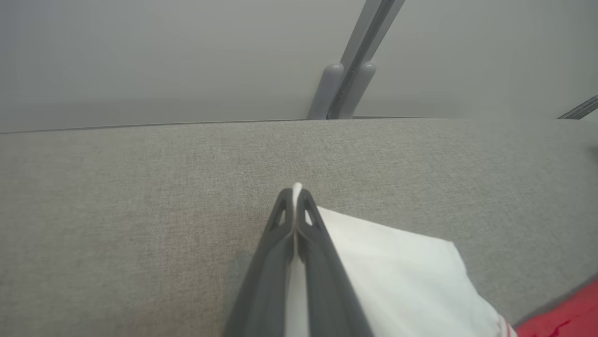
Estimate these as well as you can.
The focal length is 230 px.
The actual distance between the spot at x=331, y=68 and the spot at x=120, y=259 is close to 41.7 centimeters.
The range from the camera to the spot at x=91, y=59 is 29.4 centimeters.
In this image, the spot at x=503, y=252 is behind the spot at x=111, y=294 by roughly 6.2 centimeters.
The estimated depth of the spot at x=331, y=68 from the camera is 41.8 centimeters.
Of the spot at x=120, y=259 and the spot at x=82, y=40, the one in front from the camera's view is the spot at x=120, y=259.
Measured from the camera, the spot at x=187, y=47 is 32.1 centimeters away.
